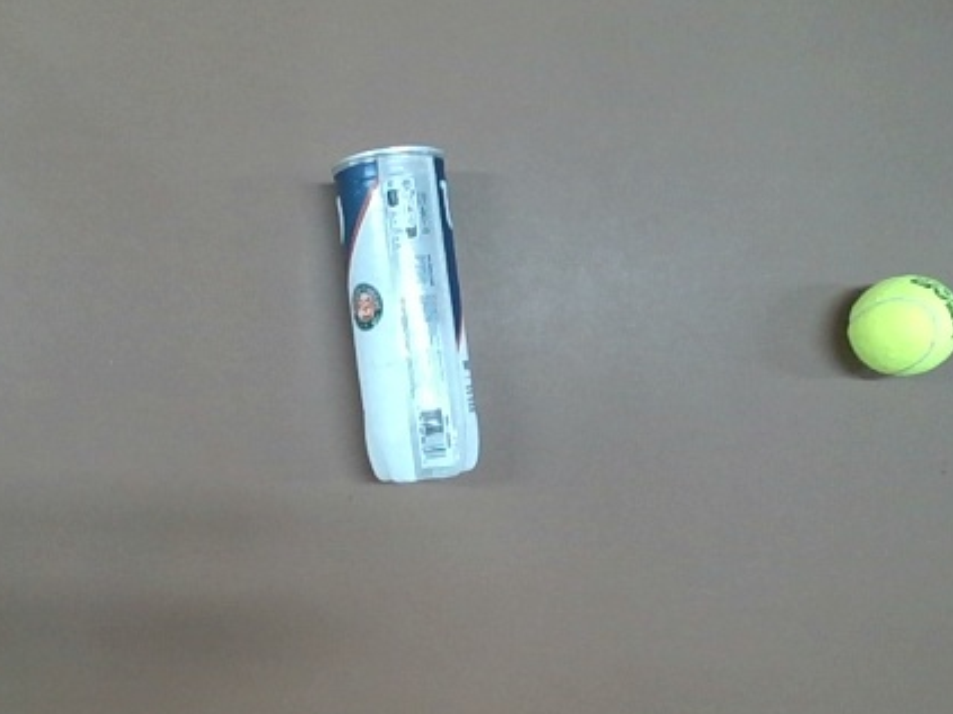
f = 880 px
- object width the can at pixel column 393, row 192: 69 mm.
- length estimate for the can at pixel column 393, row 192: 208 mm.
